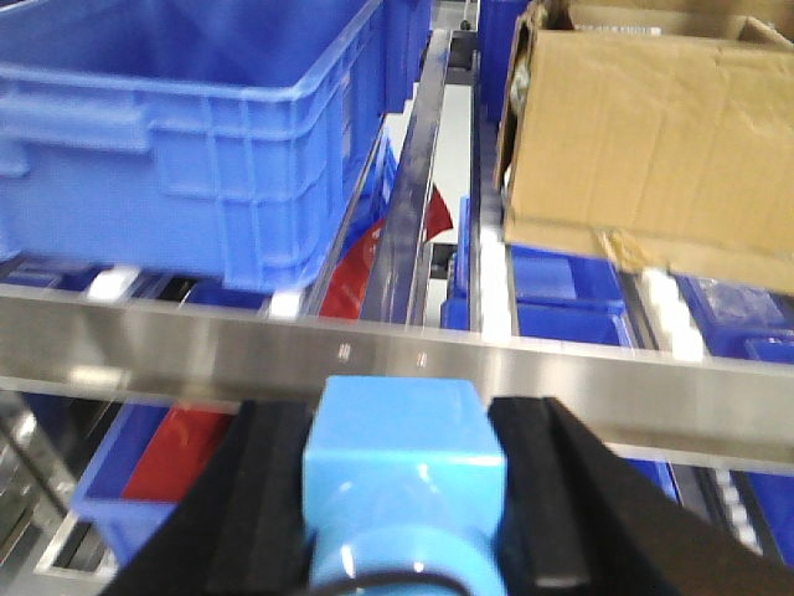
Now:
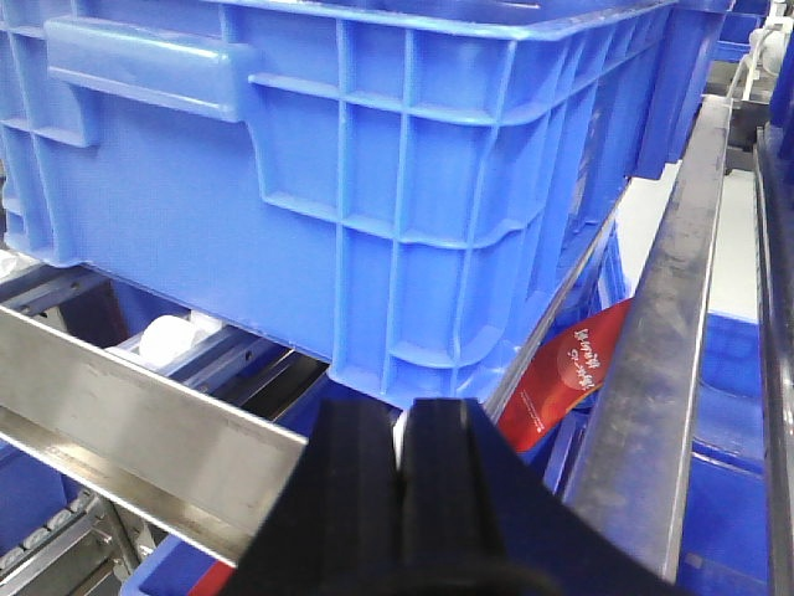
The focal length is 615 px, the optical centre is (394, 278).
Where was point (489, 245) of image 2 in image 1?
[301, 194]
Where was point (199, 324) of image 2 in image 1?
[123, 276]
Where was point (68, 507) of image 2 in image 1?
out of view
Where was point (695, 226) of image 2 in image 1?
[423, 149]
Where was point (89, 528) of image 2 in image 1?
[4, 487]
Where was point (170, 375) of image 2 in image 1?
[120, 309]
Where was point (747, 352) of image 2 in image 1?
hidden
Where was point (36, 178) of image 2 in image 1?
out of view
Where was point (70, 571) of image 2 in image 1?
out of view
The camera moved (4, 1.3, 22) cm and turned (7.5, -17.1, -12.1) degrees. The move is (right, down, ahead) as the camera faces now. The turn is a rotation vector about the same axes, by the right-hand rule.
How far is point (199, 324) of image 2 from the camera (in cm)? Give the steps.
Match in image 1: (123, 276)
Lens distortion: small
Corrected for the turn = (123, 276) rotated by (-7.5, 17.1, 12.1) degrees = (318, 320)
Disparity in x = 318 − 199 = 119 px
Pixels from centre = 318 − 394 = -76 px
Depth = (focal length × move right − pixels from centre × move ahead) / disparity = (615 × 4 − (-76) × 22) / 119 = (2460 − (-1672)) / 119 = 4132 / 119 = 34.7 cm
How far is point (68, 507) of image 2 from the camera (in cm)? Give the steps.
Match in image 1: out of view, so can't triangulate
Estimated depth ≈ 83.0 cm
